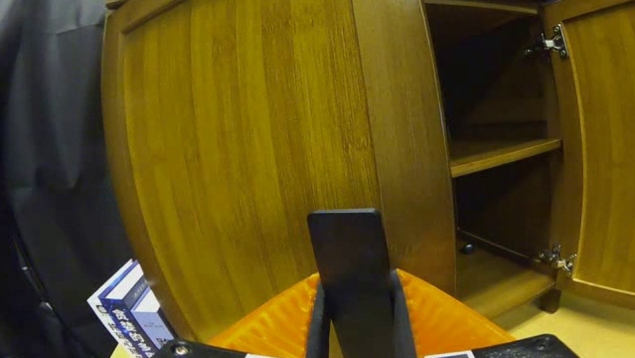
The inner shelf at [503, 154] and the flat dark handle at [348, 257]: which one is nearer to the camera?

The flat dark handle

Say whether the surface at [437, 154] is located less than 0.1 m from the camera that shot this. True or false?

False

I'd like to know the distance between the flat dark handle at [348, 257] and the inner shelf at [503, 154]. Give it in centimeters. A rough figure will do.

Roughly 30 cm

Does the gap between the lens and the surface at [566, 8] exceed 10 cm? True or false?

True

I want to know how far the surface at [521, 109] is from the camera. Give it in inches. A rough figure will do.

Roughly 17 in

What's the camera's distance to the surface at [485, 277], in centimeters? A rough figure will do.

Roughly 51 cm

